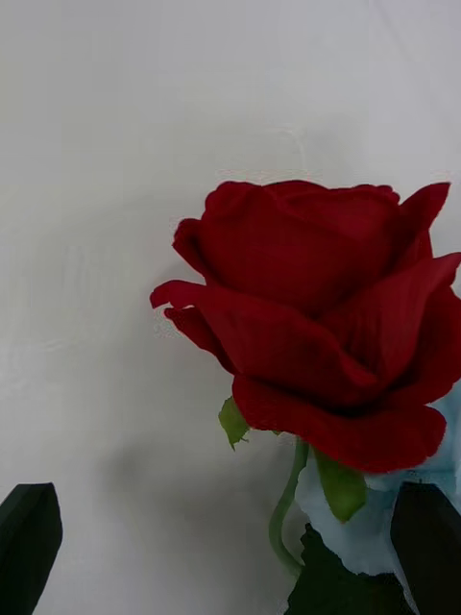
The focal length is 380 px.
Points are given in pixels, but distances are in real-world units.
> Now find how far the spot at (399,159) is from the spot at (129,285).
11.7 cm
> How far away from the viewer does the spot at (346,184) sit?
14.7 cm
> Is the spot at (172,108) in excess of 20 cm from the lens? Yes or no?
no
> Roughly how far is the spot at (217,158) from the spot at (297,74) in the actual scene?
4.5 cm
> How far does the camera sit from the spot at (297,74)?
14.2 cm
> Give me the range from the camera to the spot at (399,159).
14.9 cm
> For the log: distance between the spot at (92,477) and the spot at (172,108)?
13.8 cm
